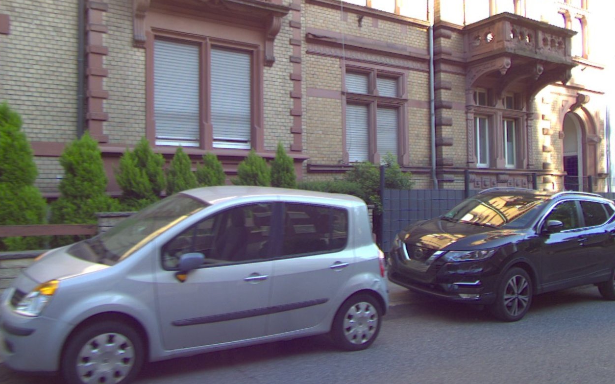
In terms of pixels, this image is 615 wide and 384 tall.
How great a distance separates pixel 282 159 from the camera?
9345 millimetres

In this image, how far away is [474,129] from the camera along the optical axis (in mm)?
14702

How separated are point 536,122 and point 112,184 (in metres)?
13.3

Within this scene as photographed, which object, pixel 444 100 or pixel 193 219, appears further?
pixel 444 100

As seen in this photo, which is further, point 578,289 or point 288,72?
point 288,72

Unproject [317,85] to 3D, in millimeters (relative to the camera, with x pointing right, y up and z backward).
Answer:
(220, 2439, -11485)

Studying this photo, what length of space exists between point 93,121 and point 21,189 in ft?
6.74

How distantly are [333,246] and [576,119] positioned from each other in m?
16.8

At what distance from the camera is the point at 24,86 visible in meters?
8.03

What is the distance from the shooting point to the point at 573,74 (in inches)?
690

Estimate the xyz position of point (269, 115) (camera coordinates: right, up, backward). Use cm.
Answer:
(-85, 161, -1054)

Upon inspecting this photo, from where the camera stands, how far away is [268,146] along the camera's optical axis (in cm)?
1050

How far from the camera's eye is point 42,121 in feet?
26.9

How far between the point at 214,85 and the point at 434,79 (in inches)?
256

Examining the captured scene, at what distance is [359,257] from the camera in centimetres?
498

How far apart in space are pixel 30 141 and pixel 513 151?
13584 mm

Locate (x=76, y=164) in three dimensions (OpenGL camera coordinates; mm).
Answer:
(-3623, 419, -7341)

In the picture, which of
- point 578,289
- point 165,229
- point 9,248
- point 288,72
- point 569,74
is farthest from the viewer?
point 569,74

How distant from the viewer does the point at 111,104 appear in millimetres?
8644

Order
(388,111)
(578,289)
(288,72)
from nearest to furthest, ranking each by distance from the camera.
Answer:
(578,289) < (288,72) < (388,111)

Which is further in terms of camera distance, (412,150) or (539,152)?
(539,152)

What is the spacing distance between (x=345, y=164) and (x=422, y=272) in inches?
224

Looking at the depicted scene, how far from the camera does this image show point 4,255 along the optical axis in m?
5.99
